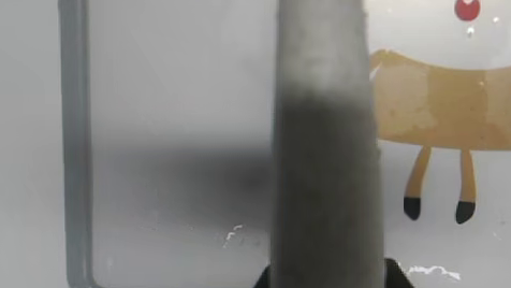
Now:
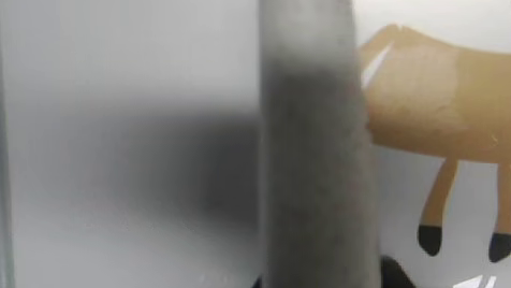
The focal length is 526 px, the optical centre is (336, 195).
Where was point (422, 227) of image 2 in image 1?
[406, 198]
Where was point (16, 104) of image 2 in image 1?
[99, 111]
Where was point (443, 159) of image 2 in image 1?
[421, 147]
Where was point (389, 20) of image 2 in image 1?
[379, 47]
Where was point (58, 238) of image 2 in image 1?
[127, 213]
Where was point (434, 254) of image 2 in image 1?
[415, 218]
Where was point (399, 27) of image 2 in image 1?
[387, 51]
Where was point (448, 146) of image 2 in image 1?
[424, 137]
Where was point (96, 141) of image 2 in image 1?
[160, 138]
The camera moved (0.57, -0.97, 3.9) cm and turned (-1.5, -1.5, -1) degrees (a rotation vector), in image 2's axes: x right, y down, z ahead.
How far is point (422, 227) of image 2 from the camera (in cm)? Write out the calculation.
In image 1: (406, 198)
Lens distortion: small
With the camera's turn undone = (406, 198) rotated by (1.5, 1.5, 1) degrees = (420, 186)
Parallax in y = 186 − 227 = -41 px
Pixels from centre = 186 − 195 = -9 px
Depth = (focal length × move down − pixels from centre × move ahead) / parallax = (526 × (-0.97) − (-9) × 3.9) / (-41) = (-510.22 − (-35.1)) / (-41) = -475.12 / (-41) = 11.6 cm
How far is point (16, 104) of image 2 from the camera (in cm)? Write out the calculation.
In image 1: (99, 111)
Lens distortion: small
With the camera's turn undone = (99, 111) rotated by (1.5, 1.5, 1) degrees = (116, 94)
Parallax in x = 116 − 16 = 100 px
Pixels from centre = 116 − 336 = -220 px
Depth = (focal length × move right − pixels from centre × move ahead) / parallax = (526 × 0.57 − (-220) × 3.9) / 100 = (299.82 − (-858)) / 100 = 1157.82 / 100 = 11.6 cm
